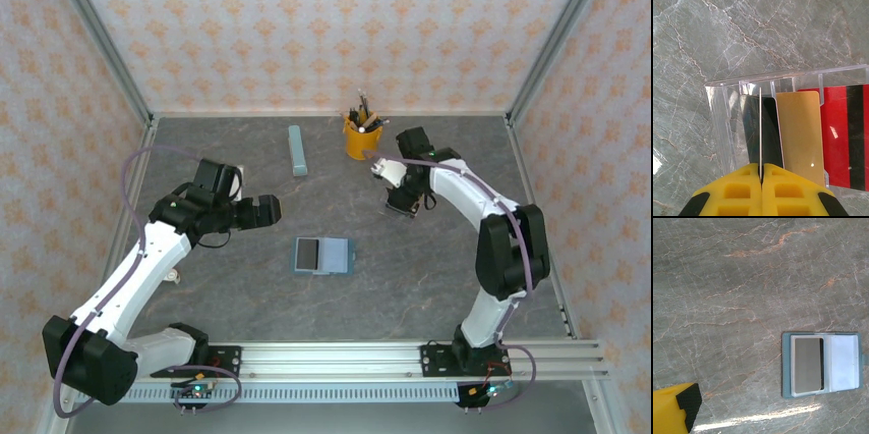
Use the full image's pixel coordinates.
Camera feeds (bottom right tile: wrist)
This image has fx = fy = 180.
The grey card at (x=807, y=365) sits 19.7 centimeters from the gripper's fingertips.
